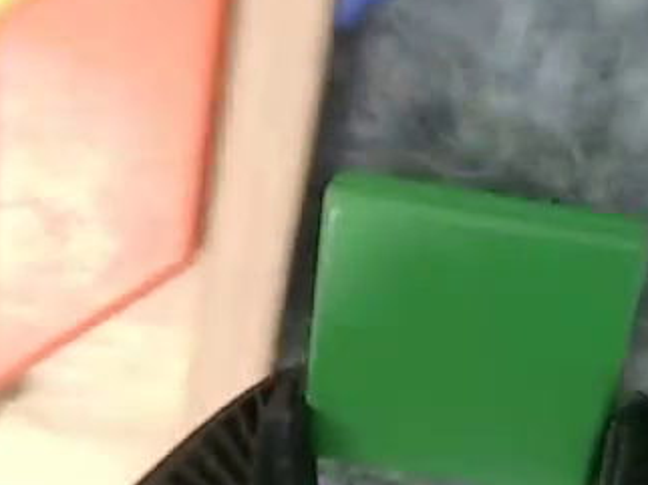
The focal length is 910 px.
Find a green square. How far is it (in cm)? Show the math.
Pixel: (477, 310)
Edges: (315, 312), (623, 361)
Apparent span = √((623 - 315)² + (361 - 312)²) = 312 px
Real span ≈ 3.9 cm
Distance from the camera = focal length × real span / apparent span = 910 × 3.9 / 312 = 11.4 cm
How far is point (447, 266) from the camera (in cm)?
10.8
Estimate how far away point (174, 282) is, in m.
0.122
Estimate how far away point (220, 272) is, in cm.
11.8
